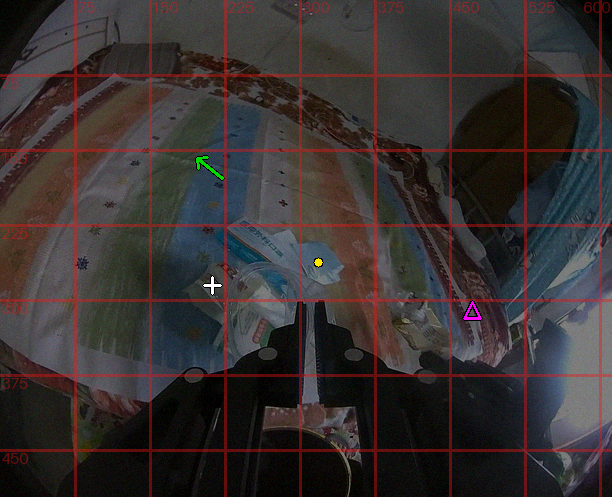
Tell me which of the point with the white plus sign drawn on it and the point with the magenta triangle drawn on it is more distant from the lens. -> The point with the magenta triangle drawn on it.
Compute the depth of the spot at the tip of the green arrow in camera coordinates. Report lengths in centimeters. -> 45.1cm.
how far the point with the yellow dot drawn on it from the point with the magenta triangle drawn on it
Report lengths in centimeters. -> 60.8cm.
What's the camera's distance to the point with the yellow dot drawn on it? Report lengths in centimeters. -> 42.5cm.
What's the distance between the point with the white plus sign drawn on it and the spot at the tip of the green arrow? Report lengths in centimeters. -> 35.3cm.
